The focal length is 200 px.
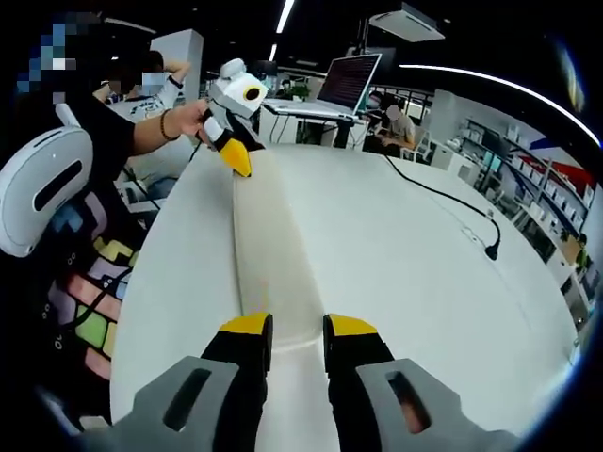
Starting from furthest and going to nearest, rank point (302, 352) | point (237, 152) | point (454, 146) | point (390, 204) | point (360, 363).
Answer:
point (454, 146)
point (390, 204)
point (237, 152)
point (302, 352)
point (360, 363)

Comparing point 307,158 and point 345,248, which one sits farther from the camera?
point 307,158

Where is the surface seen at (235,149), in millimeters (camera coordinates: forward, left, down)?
(227, 80, -96)

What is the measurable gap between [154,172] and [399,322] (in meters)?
0.872

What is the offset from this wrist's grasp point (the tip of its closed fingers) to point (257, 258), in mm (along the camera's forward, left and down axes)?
(47, 48, -26)

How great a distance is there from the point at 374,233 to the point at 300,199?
0.417ft

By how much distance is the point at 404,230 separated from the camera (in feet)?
0.949

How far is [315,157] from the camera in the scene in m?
0.499

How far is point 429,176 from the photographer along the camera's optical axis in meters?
0.600

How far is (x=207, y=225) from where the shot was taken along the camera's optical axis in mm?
235

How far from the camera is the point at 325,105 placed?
66.6 cm

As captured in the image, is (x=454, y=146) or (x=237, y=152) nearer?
(x=237, y=152)

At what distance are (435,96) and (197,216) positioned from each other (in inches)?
245.14

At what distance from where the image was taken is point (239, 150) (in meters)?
0.230

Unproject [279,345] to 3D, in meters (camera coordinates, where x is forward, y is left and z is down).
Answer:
(0.123, 0.014, 0.085)

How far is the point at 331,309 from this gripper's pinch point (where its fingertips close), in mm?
50

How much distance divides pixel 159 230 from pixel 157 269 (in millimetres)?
69

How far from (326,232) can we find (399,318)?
14.2 centimetres

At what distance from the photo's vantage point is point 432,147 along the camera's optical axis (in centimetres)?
266.0

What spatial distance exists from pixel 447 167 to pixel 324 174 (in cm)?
312.3

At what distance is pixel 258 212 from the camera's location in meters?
0.215

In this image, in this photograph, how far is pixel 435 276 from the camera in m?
0.215

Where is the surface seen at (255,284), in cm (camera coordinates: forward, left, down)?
(15.4, 3.5, 4.8)

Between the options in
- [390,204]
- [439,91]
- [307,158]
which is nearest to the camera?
[390,204]

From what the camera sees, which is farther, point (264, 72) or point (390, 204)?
point (264, 72)

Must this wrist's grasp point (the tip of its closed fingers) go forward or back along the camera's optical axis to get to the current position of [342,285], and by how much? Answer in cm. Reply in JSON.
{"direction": "forward", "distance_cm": 6.5}

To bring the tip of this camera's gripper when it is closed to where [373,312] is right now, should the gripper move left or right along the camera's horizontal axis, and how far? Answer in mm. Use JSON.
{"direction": "right", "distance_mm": 61}
